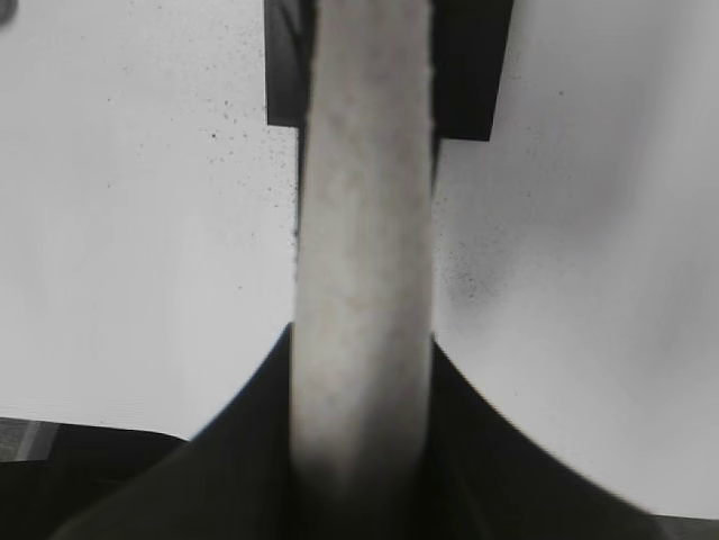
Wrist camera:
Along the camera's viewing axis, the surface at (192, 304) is 24 centimetres out.
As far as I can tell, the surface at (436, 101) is 19 centimetres from the camera.
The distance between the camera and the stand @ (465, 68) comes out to 18 centimetres.
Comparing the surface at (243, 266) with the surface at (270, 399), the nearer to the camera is the surface at (270, 399).
